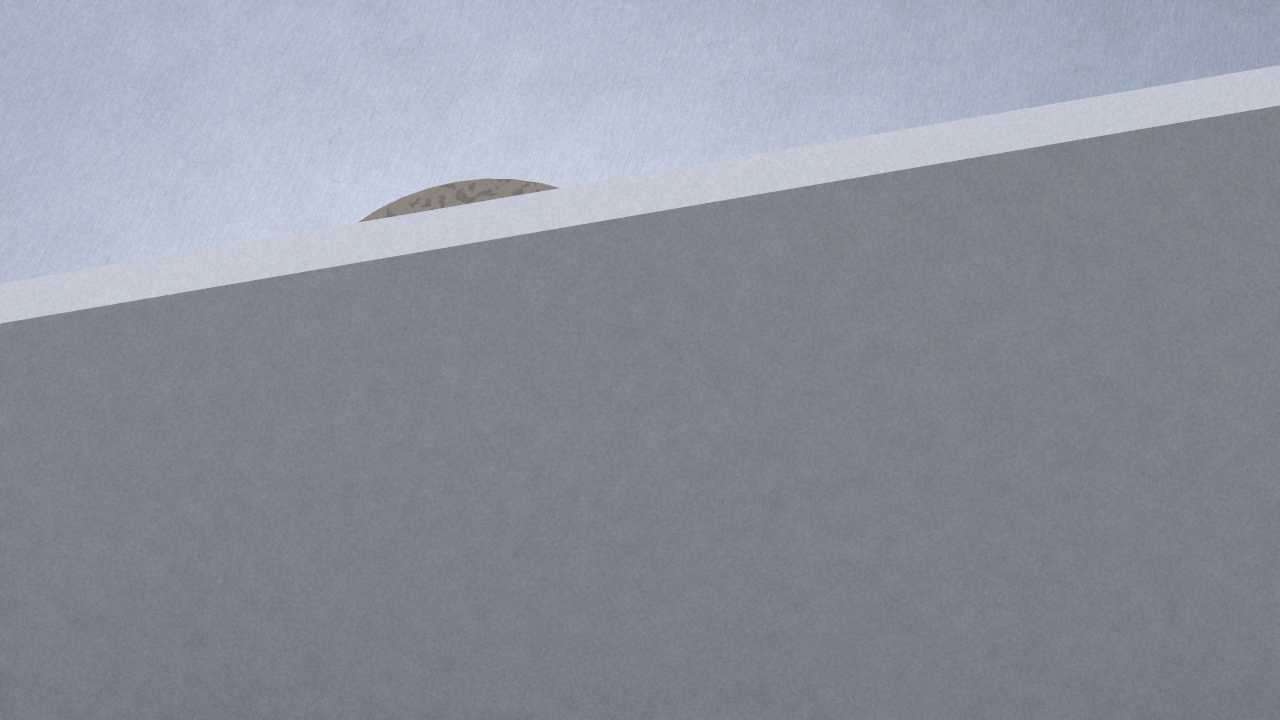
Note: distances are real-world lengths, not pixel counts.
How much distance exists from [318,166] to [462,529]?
1.63 meters

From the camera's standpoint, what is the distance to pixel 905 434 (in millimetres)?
465

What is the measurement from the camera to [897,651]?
1.655ft

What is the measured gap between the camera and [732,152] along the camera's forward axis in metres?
2.03

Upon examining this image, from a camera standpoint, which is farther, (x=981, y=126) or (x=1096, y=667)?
(x=1096, y=667)

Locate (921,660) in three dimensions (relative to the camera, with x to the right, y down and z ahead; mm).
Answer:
(50, 54, 507)

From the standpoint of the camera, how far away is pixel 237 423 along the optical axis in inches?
17.63

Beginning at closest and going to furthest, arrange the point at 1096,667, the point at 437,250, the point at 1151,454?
the point at 437,250 → the point at 1151,454 → the point at 1096,667

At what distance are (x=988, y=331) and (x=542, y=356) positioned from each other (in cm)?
7.1

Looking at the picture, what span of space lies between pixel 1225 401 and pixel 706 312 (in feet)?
0.30

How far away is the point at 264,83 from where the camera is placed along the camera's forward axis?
215.7 centimetres

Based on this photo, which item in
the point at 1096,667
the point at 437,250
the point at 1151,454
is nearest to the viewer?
the point at 437,250

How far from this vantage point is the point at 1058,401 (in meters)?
0.46

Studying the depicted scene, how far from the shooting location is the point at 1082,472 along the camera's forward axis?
0.48m

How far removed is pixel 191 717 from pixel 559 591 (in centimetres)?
7.1

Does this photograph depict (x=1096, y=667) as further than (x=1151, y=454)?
Yes

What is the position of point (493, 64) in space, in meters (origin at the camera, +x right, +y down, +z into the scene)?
(-0.111, -0.223, 2.135)

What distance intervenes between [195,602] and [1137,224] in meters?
0.17

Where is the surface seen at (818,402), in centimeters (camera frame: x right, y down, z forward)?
(2.9, 0.7, 45.7)

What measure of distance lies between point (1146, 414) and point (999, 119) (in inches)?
2.61

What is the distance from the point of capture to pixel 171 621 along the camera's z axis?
1.573ft

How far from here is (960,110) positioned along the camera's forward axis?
79.72 inches
